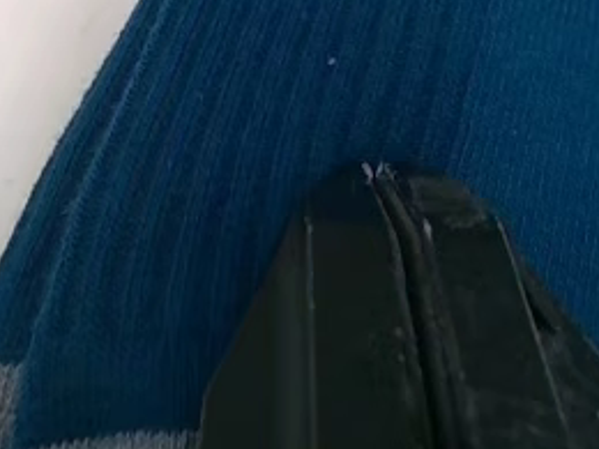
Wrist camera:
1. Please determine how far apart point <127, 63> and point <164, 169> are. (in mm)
14
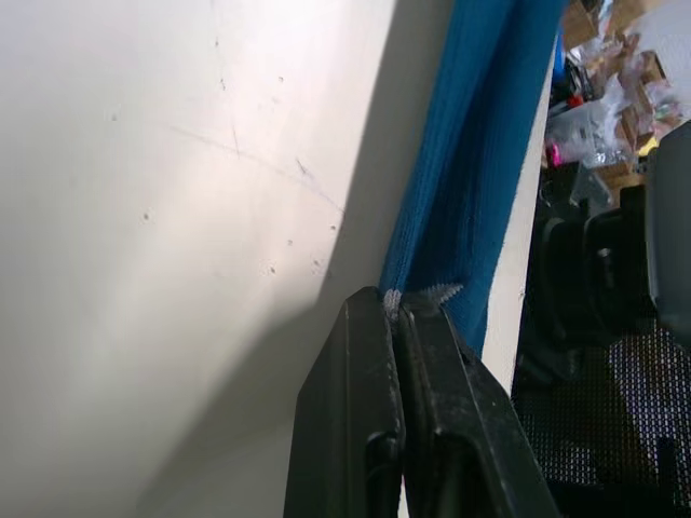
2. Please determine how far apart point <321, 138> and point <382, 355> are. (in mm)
55
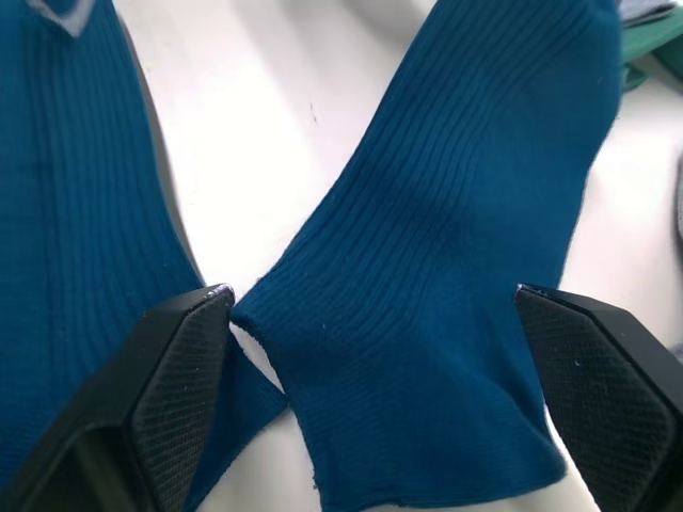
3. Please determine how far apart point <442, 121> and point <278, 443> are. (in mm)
93
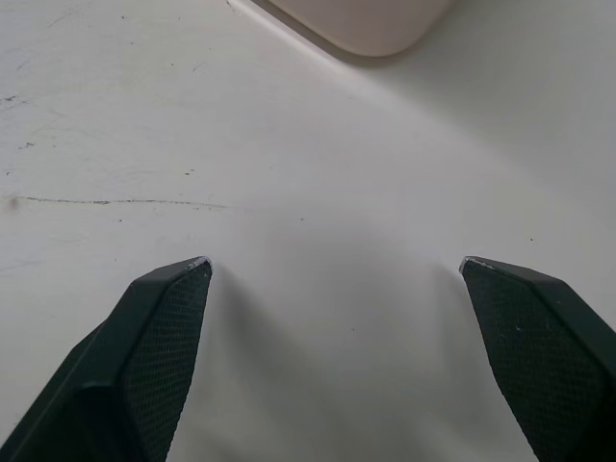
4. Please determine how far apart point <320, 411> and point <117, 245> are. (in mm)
75
